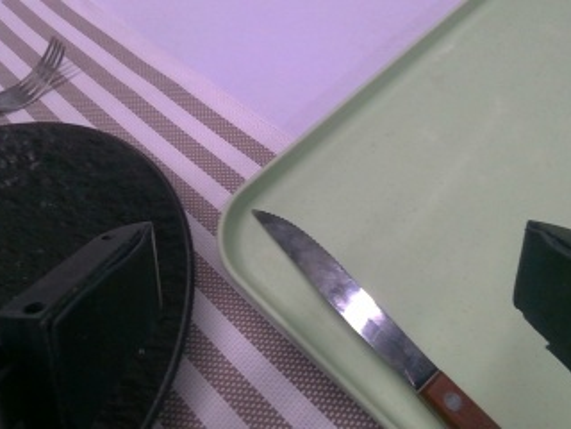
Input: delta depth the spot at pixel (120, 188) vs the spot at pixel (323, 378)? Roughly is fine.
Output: 0.04 m.
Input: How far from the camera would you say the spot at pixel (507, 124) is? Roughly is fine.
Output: 0.21 m.
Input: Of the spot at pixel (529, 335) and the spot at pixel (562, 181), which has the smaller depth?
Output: The spot at pixel (529, 335).
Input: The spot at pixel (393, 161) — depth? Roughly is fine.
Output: 0.20 m.
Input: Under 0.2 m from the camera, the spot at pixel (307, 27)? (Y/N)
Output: N.
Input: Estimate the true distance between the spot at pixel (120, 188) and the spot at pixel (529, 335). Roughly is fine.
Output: 0.19 m.
